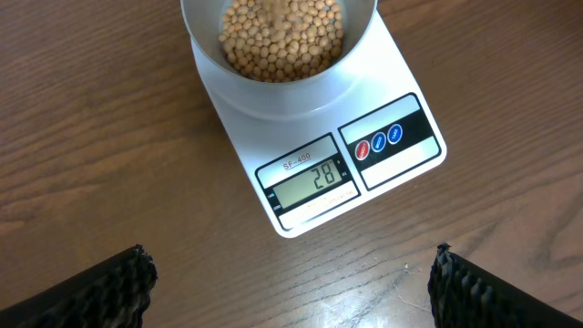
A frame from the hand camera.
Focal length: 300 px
1. How far laterally do the gripper fingers have to travel to be aligned with the display?
2.1 centimetres right
2. How far in the gripper's pointing direction does the display lie beyond the fingertips?
Approx. 13.3 centimetres
3. For this frame, decide whether the end effector is aligned with the scale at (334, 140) to within 2 centimetres. Yes or no?
No
4. how far in front of the tool tip is the scale, along the approach
Approx. 14.6 centimetres
